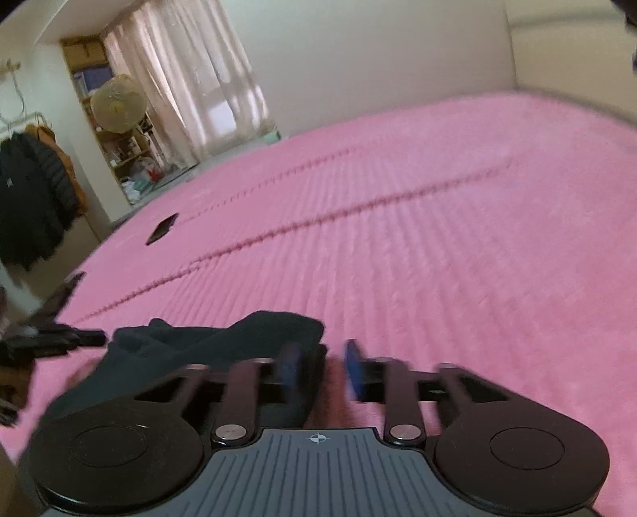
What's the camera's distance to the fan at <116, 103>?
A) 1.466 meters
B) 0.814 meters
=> A
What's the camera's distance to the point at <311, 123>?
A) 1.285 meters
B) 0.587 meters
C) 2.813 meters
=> A
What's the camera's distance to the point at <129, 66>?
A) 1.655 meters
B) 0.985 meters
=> A
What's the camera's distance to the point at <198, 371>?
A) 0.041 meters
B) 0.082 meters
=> B
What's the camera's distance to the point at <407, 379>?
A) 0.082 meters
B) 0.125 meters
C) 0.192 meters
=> A
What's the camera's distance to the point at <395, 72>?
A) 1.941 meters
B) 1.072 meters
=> B
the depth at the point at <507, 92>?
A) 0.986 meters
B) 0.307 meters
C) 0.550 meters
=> A
